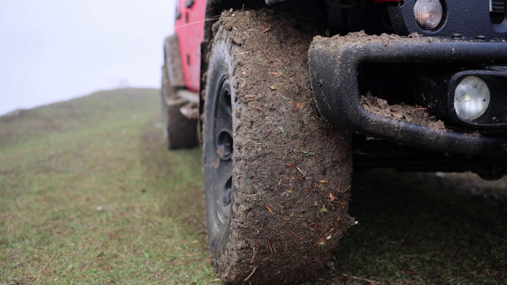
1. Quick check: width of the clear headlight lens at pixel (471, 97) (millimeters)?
98 mm
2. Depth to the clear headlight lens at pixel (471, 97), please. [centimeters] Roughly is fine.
115 cm
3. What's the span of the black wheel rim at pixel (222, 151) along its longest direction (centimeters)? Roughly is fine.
48 cm
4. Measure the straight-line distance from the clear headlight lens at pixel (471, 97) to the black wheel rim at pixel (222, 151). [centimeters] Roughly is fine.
81 cm
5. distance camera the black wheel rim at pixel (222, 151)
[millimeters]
1710 mm
